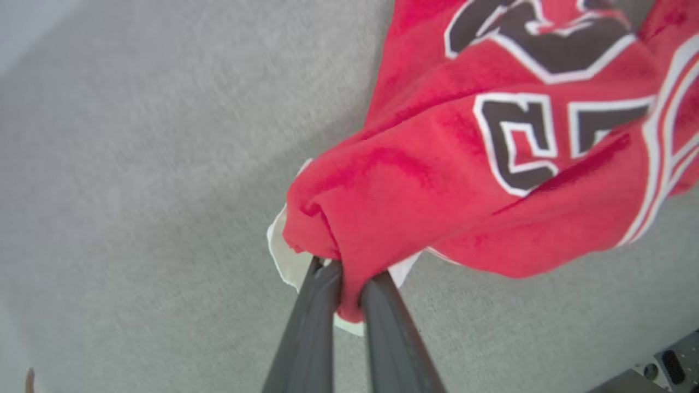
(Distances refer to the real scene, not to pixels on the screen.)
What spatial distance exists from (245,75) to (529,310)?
0.849 ft

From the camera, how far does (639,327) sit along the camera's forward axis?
0.18 m

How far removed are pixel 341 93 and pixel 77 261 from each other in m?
0.25

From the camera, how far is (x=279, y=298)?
0.615ft

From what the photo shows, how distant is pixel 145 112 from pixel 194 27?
77 mm

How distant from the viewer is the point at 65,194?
21.6 centimetres

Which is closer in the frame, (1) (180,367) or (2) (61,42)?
(1) (180,367)

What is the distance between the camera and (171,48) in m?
0.21

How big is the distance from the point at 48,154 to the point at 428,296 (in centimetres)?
33.7

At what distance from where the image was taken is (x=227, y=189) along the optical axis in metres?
0.19

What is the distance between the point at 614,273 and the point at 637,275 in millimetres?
18

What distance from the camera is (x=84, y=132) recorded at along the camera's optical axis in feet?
0.71

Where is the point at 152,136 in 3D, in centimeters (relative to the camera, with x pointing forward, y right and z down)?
(20.5, -15.2, -4.1)

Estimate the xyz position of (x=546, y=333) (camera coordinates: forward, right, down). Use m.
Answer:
(0.179, 0.136, 0.100)

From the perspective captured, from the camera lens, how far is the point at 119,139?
0.689 feet

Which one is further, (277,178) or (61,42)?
(61,42)

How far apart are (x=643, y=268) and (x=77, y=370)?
438mm

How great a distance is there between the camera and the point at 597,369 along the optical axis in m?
0.18

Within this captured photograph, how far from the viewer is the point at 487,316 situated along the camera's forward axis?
17.9cm

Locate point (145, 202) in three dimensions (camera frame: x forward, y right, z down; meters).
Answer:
(0.202, -0.154, 0.010)
